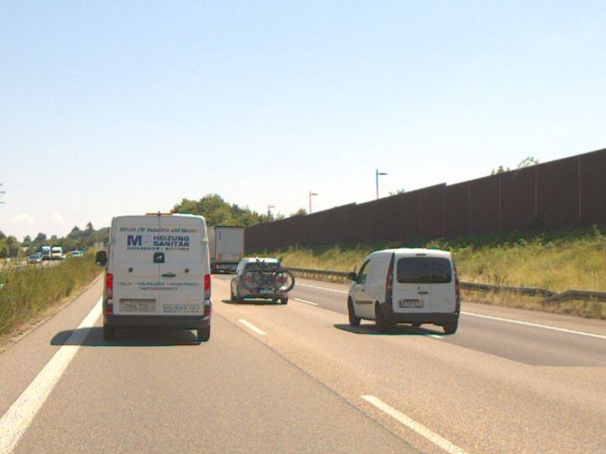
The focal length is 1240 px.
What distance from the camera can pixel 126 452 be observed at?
9.80m

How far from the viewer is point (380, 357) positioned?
20097 mm

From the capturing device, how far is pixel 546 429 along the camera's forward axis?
468 inches

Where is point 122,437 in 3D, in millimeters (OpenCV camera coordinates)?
(-1564, 1741, 10589)

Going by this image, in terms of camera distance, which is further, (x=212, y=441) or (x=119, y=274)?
(x=119, y=274)

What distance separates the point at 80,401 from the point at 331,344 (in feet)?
33.8

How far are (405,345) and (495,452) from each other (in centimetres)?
1283

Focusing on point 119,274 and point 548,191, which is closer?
point 119,274

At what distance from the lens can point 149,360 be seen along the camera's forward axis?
18540 millimetres

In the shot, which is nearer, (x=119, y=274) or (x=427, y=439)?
(x=427, y=439)

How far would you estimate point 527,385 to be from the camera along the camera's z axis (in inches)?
628

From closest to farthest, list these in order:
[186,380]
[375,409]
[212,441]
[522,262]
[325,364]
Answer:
[212,441]
[375,409]
[186,380]
[325,364]
[522,262]

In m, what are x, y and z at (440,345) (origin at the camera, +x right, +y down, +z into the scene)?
(2.52, 2.11, 23.30)

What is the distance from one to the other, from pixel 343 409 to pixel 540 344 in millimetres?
12314

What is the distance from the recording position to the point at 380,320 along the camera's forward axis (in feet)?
92.3

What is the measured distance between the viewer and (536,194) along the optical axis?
67.1m

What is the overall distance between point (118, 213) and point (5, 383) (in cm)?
673

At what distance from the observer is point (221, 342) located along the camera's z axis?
22.8 metres

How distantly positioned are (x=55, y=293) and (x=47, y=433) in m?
31.2

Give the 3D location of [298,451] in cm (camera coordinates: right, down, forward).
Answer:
(-4, 174, 1006)

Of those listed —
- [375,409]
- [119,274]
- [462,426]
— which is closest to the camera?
[462,426]

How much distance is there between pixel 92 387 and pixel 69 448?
4631 mm

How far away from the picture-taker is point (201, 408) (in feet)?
41.5
